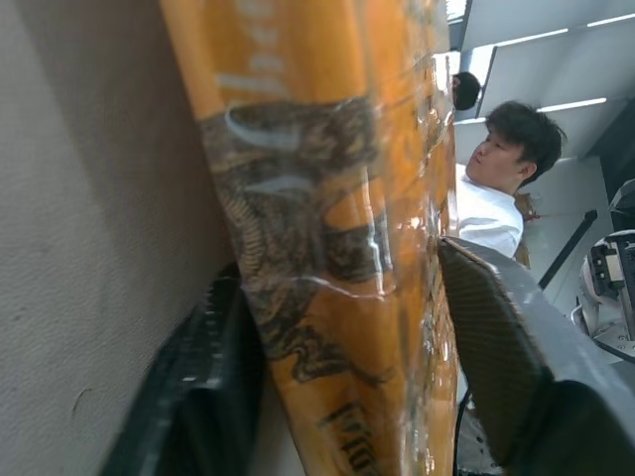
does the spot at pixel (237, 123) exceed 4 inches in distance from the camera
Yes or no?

No.

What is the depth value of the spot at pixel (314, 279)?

About 2.5 inches.

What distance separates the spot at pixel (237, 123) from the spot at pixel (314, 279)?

The distance is about 1.1 inches.

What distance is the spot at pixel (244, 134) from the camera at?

Roughly 2.4 inches.

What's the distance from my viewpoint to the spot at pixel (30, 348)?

2.5 inches or so.

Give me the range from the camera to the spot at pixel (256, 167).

It's roughly 2.4 inches from the lens.

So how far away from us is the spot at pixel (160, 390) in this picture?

2.5 inches, roughly.

